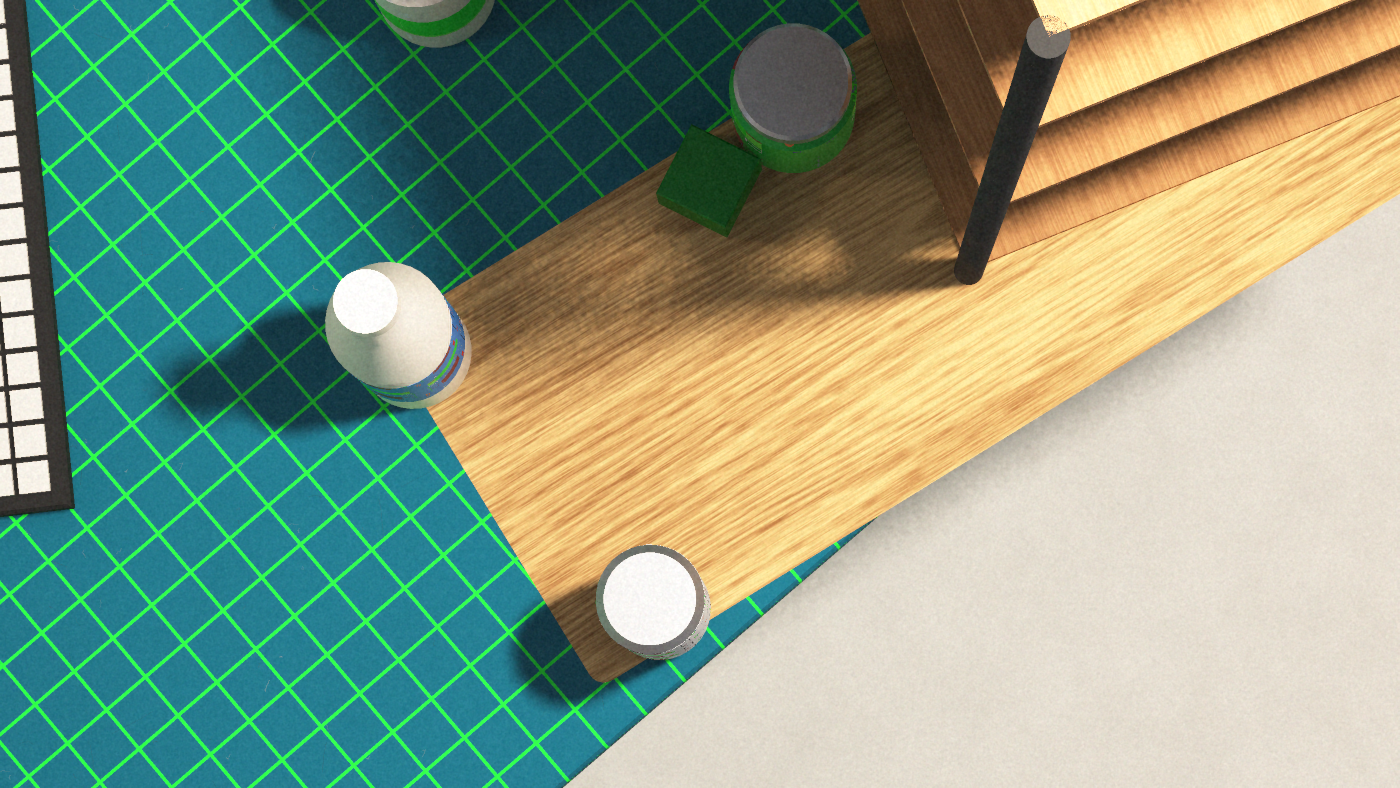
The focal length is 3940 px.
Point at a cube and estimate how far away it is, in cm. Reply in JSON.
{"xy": [709, 181], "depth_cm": 202.2}
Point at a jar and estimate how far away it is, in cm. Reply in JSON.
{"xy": [793, 98], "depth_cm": 196.4}
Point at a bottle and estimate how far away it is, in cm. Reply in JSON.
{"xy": [398, 335], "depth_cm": 187.3}
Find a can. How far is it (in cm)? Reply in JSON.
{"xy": [653, 602], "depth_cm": 191.0}
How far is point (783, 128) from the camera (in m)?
1.962
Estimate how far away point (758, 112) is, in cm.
196.4
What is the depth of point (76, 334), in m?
2.065
